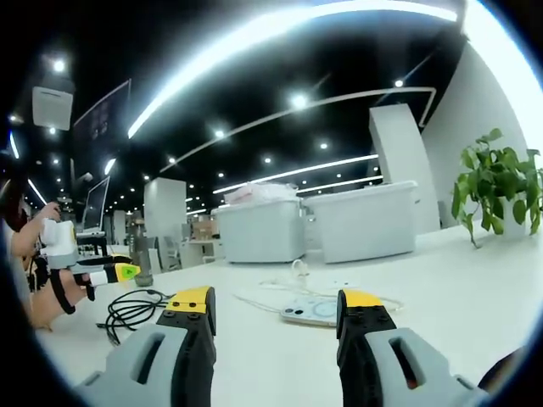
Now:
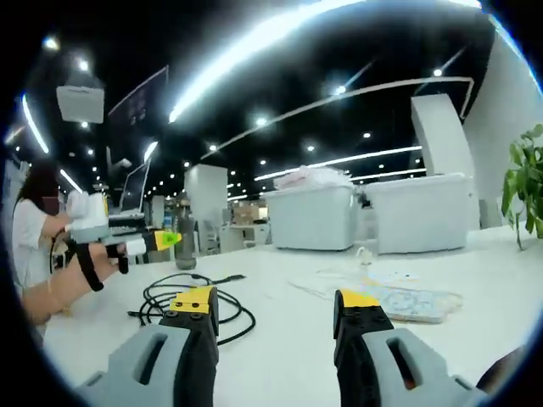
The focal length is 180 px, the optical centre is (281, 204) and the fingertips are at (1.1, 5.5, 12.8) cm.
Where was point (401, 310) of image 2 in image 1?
[328, 317]
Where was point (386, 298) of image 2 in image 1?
[315, 306]
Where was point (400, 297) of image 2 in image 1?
[328, 304]
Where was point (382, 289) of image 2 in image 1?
[317, 298]
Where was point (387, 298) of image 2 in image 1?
[316, 306]
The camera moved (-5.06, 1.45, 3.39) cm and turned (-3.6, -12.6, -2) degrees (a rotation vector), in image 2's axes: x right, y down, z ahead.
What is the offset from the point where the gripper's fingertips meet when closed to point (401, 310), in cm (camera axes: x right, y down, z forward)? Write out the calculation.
In image 1: (328, 317)
Lens distortion: too large to triangulate
Depth ~ 16.9 cm
Right of the camera ~ 16.3 cm
Down from the camera ~ 14.4 cm
From the fingertips = (right, down, depth) - fingertips = (16.3, 14.4, 16.9) - (1.1, 5.5, 12.8) = (15.2, 8.9, 4.1) cm
Would the fingertips close on that exact spot? no
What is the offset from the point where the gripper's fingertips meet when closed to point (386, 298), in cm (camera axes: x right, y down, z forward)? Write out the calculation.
In image 1: (315, 306)
Lens distortion: too large to triangulate
Depth ~ 21.0 cm
Right of the camera ~ 16.0 cm
Down from the camera ~ 14.4 cm
From the fingertips = (right, down, depth) - fingertips = (16.0, 14.4, 21.0) - (1.1, 5.5, 12.8) = (14.9, 8.9, 8.2) cm
Would the fingertips close on that exact spot? no
